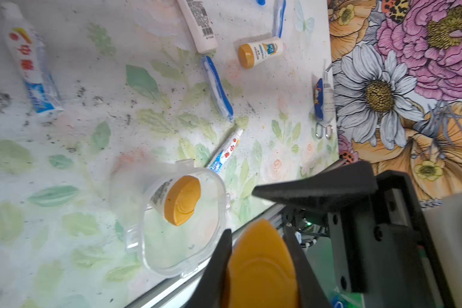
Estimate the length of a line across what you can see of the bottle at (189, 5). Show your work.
Real size ≈ 3.4 cm
Opposite edges: (180, 9), (202, 1)
Size in pixels = sqrt((202 - 180)^2 + (9 - 1)^2) = 23 px
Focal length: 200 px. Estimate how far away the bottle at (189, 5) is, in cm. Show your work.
Depth = focal length * real size / size in pixels = 200 * 3.4 / 23 = 29.6 cm
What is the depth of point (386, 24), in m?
0.627
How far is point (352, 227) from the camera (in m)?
0.154
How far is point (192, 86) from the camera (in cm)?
31.7
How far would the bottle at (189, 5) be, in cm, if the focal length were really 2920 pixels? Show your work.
Depth = focal length * real size / size in pixels = 2920 * 3.4 / 23 = 431.7 cm
